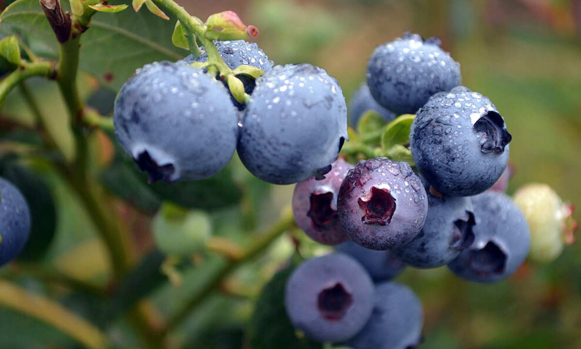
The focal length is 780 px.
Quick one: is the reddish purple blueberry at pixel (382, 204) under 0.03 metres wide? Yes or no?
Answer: Yes.
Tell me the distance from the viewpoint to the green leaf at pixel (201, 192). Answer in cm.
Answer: 14.4
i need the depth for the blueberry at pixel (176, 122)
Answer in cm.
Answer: 9.1
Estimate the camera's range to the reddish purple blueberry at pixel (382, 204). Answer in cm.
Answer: 10.3
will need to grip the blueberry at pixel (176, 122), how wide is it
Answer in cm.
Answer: 1.5
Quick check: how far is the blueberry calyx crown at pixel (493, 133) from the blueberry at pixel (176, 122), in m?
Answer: 0.042
